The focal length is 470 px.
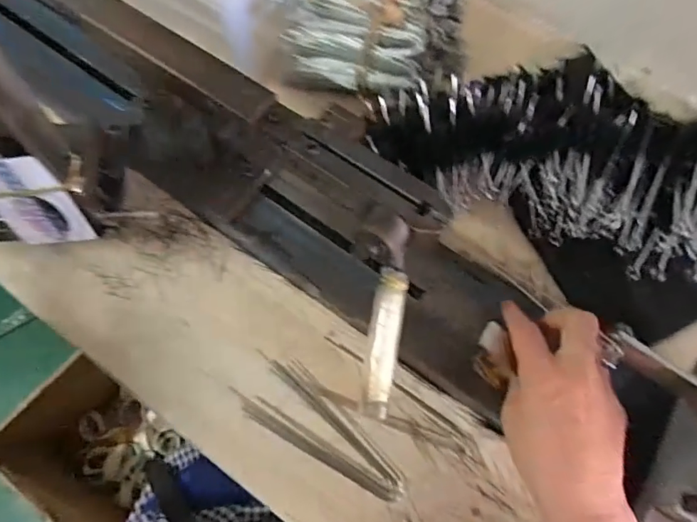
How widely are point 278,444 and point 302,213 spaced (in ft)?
0.651

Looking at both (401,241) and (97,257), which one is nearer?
(401,241)

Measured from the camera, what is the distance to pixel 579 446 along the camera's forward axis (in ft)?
0.997

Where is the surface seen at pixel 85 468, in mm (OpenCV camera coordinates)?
(-501, 394, 869)

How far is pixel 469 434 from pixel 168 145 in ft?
1.222

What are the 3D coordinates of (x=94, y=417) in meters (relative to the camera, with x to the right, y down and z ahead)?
(-0.523, 0.323, 0.941)

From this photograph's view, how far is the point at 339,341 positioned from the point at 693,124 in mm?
352

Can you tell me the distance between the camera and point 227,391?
1.303ft

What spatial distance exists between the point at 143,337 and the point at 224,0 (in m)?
0.313

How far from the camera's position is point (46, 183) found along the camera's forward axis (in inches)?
11.86

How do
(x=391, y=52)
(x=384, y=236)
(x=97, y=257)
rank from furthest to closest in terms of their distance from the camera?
(x=391, y=52), (x=97, y=257), (x=384, y=236)

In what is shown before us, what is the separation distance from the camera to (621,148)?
43.8 centimetres

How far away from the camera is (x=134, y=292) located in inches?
16.63

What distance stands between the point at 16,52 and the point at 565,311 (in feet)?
1.771

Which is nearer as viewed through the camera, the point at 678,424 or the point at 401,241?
the point at 401,241

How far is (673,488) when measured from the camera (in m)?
0.323

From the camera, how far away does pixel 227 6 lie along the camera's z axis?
1.400 ft

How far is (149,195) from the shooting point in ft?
1.529

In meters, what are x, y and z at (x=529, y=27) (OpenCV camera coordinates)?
(0.223, -0.290, 0.600)

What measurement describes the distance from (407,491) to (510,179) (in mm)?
300

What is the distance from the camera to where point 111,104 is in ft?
1.388

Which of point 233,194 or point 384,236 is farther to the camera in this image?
point 233,194

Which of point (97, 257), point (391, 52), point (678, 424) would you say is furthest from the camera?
point (391, 52)
